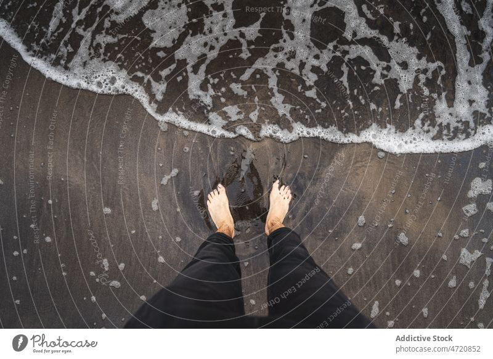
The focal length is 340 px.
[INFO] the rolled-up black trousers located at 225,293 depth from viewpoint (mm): 828
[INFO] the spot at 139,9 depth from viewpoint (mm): 870
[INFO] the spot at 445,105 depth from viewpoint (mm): 892
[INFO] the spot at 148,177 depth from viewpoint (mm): 863
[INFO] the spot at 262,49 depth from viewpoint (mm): 878
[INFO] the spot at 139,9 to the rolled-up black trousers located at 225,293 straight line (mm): 747
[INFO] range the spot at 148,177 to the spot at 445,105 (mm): 794
